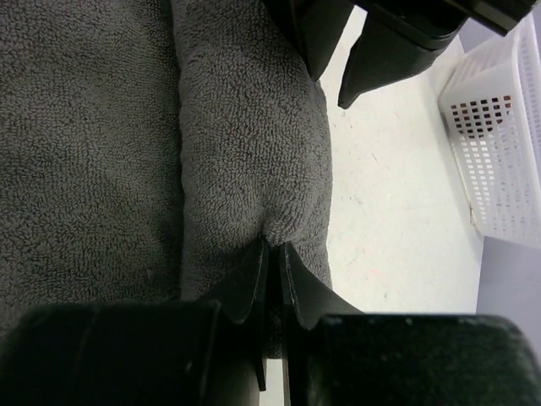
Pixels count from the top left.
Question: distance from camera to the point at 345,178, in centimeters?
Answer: Looks like 29.9 centimeters.

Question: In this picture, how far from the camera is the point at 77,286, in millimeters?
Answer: Maybe 132 millimeters.

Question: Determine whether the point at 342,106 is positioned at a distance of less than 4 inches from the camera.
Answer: no

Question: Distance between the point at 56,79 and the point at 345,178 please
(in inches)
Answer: Best guess: 8.9 inches.

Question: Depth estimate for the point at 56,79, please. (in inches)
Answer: It's roughly 5.3 inches from the lens.

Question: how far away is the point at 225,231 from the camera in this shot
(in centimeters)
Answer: It's roughly 13.9 centimeters from the lens.

